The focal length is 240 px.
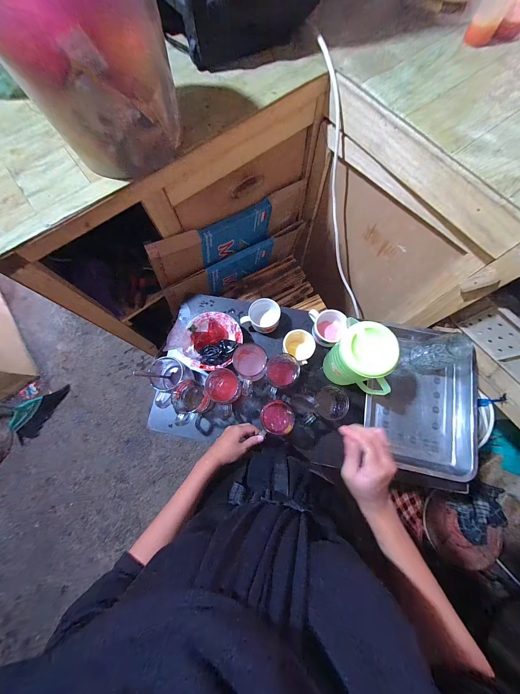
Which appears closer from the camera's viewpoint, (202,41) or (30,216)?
(30,216)

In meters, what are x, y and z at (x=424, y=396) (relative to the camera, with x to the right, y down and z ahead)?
(0.426, 0.130, 0.631)

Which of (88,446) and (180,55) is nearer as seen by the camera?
(180,55)

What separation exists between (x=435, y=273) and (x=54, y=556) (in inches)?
82.62

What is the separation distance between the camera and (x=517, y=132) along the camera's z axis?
0.474m

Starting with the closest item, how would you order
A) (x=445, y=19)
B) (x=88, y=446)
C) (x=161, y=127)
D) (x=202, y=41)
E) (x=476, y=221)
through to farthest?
(x=161, y=127)
(x=476, y=221)
(x=202, y=41)
(x=445, y=19)
(x=88, y=446)

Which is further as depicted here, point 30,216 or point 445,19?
point 445,19

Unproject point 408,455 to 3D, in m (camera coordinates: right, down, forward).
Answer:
(0.359, 0.262, 0.587)

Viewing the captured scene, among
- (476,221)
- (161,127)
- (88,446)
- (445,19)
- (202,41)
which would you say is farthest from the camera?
(88,446)

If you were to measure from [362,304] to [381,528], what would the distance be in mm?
774

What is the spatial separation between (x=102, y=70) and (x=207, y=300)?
462 millimetres

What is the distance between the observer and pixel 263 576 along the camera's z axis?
0.204m

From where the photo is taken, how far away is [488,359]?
68.4cm

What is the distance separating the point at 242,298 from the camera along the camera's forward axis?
0.834 m

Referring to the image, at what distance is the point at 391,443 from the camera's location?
599 mm

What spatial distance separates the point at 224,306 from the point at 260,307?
12.0cm

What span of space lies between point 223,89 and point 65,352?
5.137 ft

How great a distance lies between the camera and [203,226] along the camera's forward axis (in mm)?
651

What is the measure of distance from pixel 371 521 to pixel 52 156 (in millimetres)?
877

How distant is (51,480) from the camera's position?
4.474ft

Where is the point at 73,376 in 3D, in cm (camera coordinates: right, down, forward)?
(-110.3, 17.3, 143.5)

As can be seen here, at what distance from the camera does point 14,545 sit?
1323 mm

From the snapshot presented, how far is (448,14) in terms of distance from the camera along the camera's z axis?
1.890 ft
